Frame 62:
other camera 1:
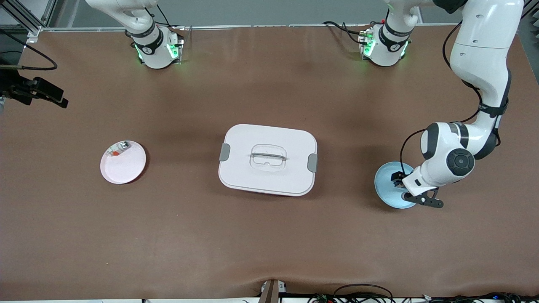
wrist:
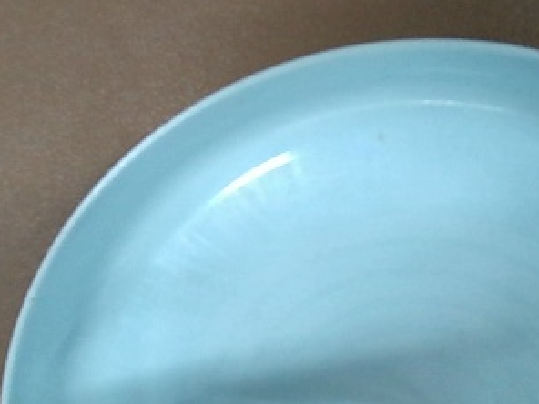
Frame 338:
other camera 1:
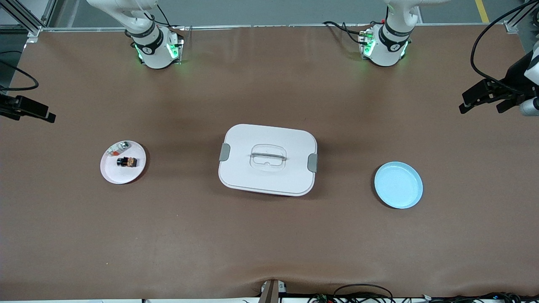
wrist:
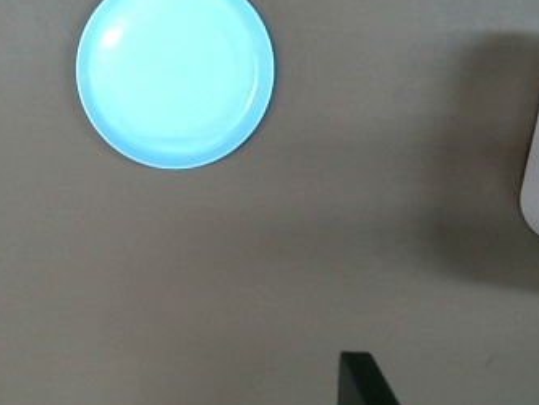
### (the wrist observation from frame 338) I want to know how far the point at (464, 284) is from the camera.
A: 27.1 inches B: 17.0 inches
A

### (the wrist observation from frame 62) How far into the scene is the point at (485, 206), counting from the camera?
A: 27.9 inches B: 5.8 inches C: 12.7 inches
B

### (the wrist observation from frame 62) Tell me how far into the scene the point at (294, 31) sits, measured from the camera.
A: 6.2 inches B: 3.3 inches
A

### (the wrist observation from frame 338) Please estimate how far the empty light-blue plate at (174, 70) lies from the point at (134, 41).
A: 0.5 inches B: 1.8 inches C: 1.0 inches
B

